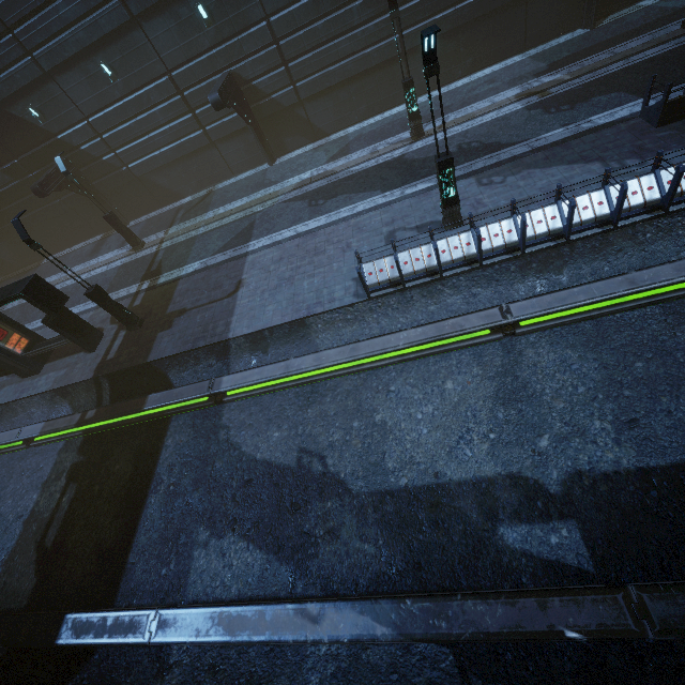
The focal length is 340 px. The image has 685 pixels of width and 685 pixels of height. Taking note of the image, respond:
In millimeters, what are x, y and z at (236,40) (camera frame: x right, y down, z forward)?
(-5383, -15284, 17312)

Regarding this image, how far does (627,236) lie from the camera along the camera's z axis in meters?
9.66

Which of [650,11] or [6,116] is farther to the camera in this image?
[6,116]

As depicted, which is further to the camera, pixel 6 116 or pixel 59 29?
pixel 6 116

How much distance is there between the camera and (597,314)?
9.29m

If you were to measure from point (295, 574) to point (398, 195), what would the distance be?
13803mm

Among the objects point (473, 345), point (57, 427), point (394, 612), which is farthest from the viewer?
point (57, 427)

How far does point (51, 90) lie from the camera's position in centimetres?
1891

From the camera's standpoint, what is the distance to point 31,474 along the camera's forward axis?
1416 centimetres

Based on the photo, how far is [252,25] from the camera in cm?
1720

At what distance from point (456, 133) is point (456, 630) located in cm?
1791

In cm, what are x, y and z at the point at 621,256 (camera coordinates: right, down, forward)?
(797, -246, 979)

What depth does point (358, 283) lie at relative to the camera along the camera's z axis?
12.1 metres

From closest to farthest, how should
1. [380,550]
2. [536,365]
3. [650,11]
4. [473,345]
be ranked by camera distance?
1. [380,550]
2. [536,365]
3. [473,345]
4. [650,11]

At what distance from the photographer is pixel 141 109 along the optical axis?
19.5 m

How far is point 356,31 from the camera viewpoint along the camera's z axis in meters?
17.2

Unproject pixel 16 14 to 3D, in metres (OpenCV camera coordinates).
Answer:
(-15.58, -15.68, 16.38)

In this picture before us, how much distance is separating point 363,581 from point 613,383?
7.57 metres

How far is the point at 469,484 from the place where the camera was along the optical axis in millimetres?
8164

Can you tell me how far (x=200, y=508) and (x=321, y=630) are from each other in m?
5.25

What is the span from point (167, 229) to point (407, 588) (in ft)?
74.1

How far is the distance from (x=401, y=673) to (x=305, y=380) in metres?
7.50
